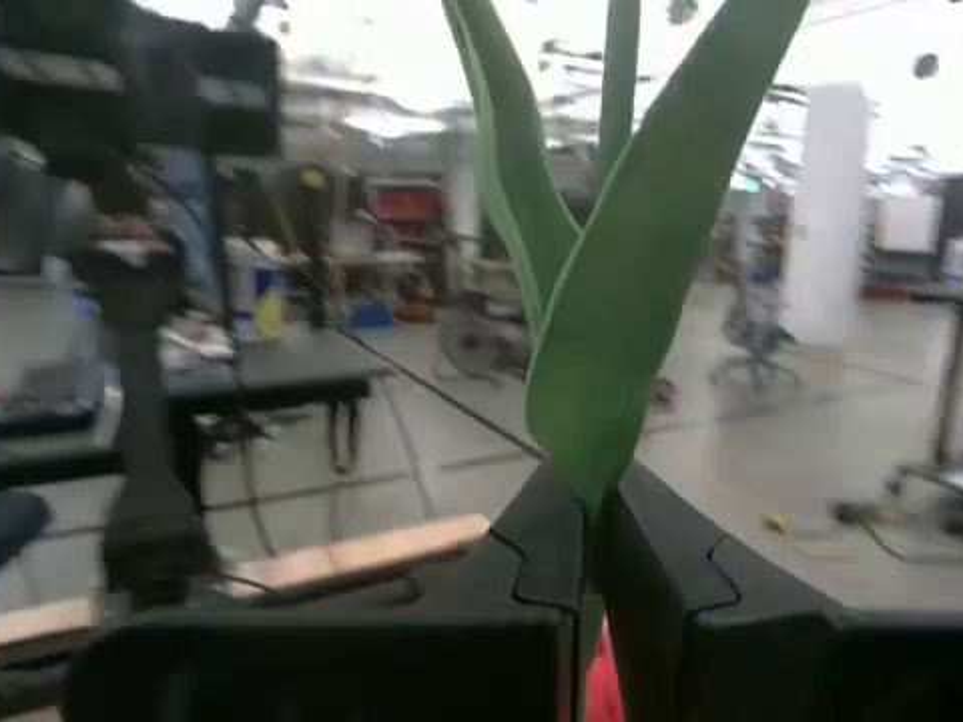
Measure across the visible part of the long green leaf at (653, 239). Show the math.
Physical size: about 1.6 cm
Edges: (592, 216), (699, 257)
Size in the image = sqrt((699 - 592)^2 + (257 - 216)^2) = 115 px
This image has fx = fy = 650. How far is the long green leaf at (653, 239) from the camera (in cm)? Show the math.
Depth = focal length * physical size / size in the image = 650 * 1.6 / 115 = 9.0 cm
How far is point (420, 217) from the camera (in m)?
5.36
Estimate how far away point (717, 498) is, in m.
3.01
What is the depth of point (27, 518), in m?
1.52
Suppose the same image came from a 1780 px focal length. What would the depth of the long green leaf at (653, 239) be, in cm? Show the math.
Depth = focal length * physical size / size in the image = 1780 * 1.6 / 115 = 24.8 cm
